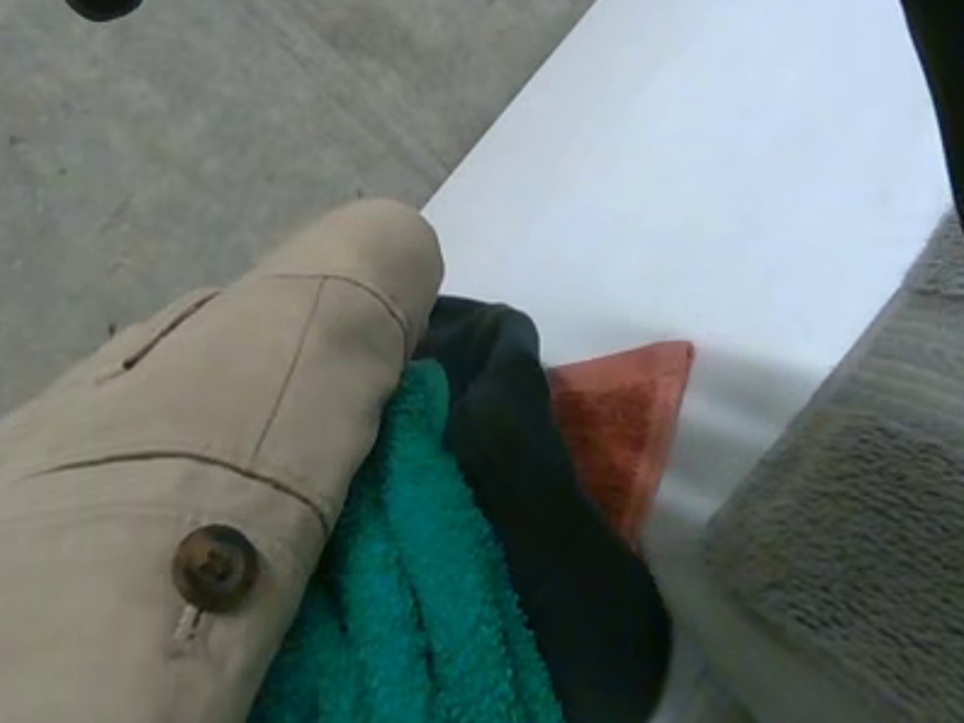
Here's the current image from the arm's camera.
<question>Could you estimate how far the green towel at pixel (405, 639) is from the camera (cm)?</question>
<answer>19.2 cm</answer>
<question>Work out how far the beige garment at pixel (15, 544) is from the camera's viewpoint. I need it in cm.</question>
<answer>18.5 cm</answer>
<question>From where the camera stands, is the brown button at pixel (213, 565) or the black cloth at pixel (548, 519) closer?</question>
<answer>the brown button</answer>
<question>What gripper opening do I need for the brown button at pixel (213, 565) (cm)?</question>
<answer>1.4 cm</answer>
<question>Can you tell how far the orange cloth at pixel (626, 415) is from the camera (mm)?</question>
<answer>294 mm</answer>
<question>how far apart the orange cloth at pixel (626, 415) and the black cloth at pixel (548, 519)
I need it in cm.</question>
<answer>8.3 cm</answer>
